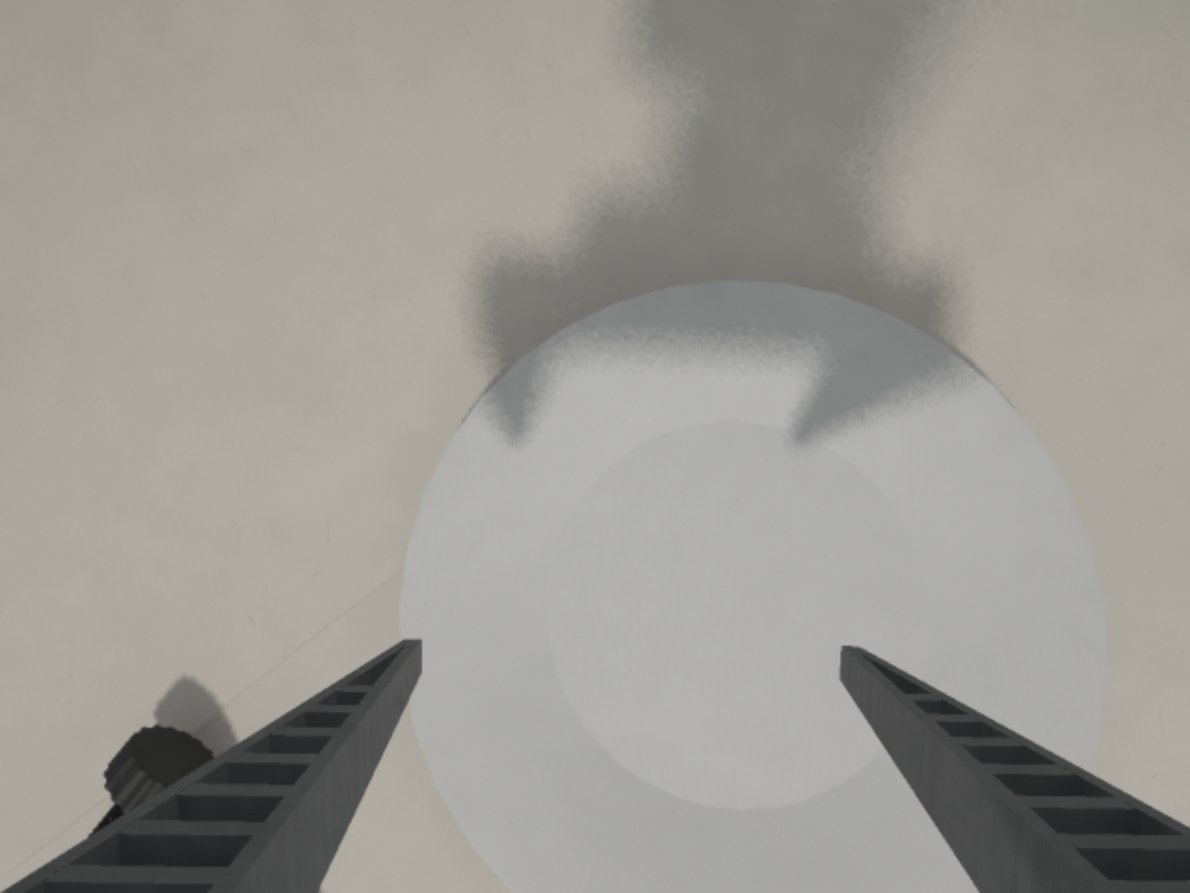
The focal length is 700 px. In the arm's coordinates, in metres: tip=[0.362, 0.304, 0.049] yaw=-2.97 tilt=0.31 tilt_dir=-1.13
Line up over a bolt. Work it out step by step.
Bolt: pixel (149, 767)
Going straight down, the gripper lands at: (639, 623)
Offset right in the picture: about -0.182 m
Offset up in the picture: about -0.054 m
Picture right, in the arm's axes = (cos(yaw), sin(yaw)) = (cos(-2.97), sin(-2.97)) = (-0.985, -0.171)
Picture up, in the arm's axes = (-sin(yaw), cos(yaw)) = (0.171, -0.985)
Move = offset right * picture right + offset up * picture up = -0.182 * (-0.985, -0.171) + (-0.054) * (0.171, -0.985) = (0.170, 0.084) m
New position = tip + move = (0.362, 0.304) + (0.170, 0.084) = (0.532, 0.388) m
Length of the move = sqrt(0.170^2 + 0.084^2) = 0.190 m
Lined up to begin with (within 0.02 m)? 0.190 >= 0.02, so no
